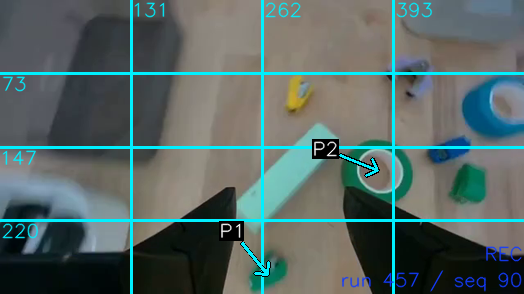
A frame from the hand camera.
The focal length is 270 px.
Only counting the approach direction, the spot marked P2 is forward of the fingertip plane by 0.145 meters.
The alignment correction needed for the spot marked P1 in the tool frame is 0.008 meters to the left and 0.132 meters down.
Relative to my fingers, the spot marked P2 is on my right.
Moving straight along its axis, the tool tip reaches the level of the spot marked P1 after 0.089 meters.
